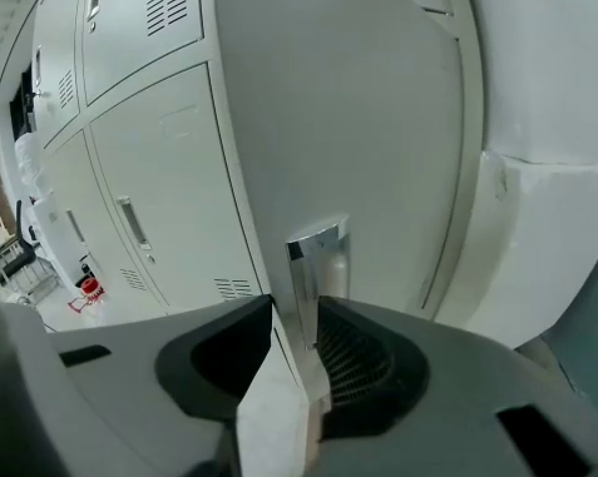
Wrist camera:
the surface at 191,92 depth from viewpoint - 164 mm
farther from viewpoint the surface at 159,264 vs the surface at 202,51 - the surface at 159,264
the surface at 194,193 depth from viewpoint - 235 mm
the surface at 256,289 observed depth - 313 mm
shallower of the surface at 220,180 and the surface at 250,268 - the surface at 220,180
